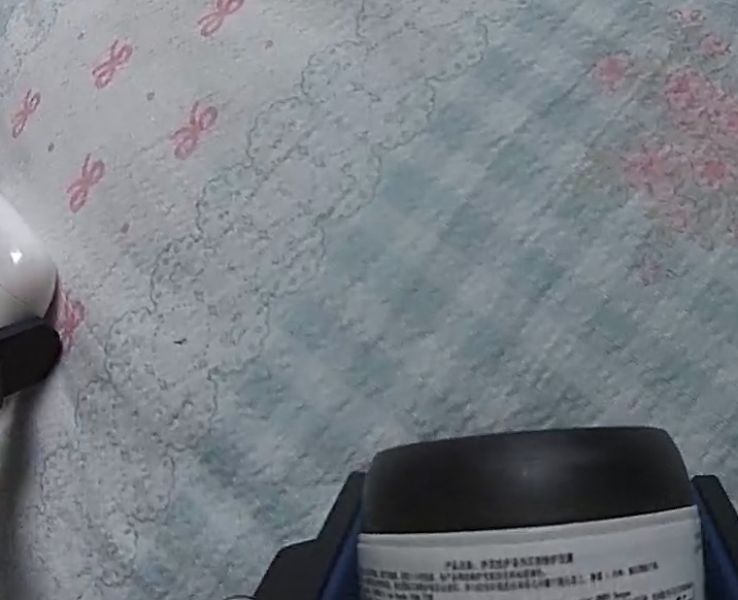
Operator: Report the depth value at pixel (173,109). In cm, please.
Robot: 16.6 cm.
Operator: how far is it pixel (321,155) to pixel (126,159)
In cm, please.
Robot: 6.0 cm.
Operator: Verify: pixel (126,159) has smaller depth from the camera than pixel (509,321). Yes or no?
Robot: No.
Operator: Distance of pixel (525,73) from the lens? In cm, please.
Robot: 14.1 cm.
Operator: Checking: how far is pixel (472,454) from my camera right now? In cm, please.
Robot: 8.5 cm.
